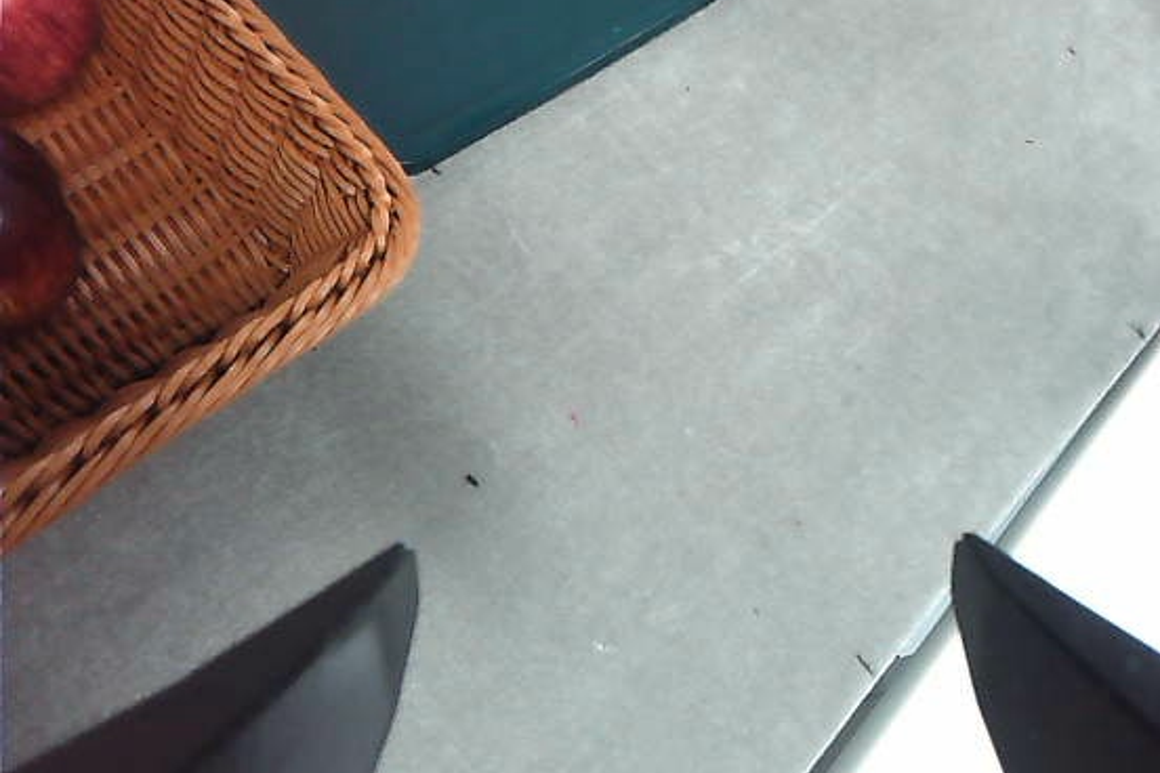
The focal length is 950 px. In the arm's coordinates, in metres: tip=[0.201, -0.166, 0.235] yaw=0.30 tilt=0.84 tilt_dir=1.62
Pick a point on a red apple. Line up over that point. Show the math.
Red apple: at (49, 1)
Where the gripper would land: (518, 707)
Offset right in the image ≈ -0.157 m
Offset up in the image ≈ 0.184 m
Image right, in the arm's axes = (cos(yaw), sin(yaw)) = (cos(0.30), sin(0.30)) = (0.955, 0.296)
Image up, in the arm's axes = (-sin(yaw), cos(yaw)) = (-0.296, 0.955)
Move = offset right × image right + offset up × image up = -0.157 × (0.955, 0.296) + 0.184 × (-0.296, 0.955) = (-0.204, 0.129) m
Goal = tip + move = (0.201, -0.166) + (-0.204, 0.129) = (-0.003, -0.037) m
Distance to move = √((-0.204)² + 0.129²) = 0.241 m
Already lined up (within 0.02 m)? 0.241 ≥ 0.02, so no
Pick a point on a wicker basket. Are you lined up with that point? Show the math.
Wicker basket: at (244, 211)
Where the gripper would land: (518, 707)
Offset right in the image ≈ -0.106 m
Offset up in the image ≈ 0.156 m
Image right, in the arm's axes = (cos(yaw), sin(yaw)) = (cos(0.30), sin(0.30)) = (0.955, 0.296)
Image up, in the arm's axes = (-sin(yaw), cos(yaw)) = (-0.296, 0.955)
Move = offset right × image right + offset up × image up = -0.106 × (0.955, 0.296) + 0.156 × (-0.296, 0.955) = (-0.147, 0.118) m
Goal = tip + move = (0.201, -0.166) + (-0.147, 0.118) = (0.054, -0.048) m
Distance to move = √((-0.147)² + 0.118²) = 0.189 m
Lined up (within 0.02 m)? 0.189 ≥ 0.02, so no
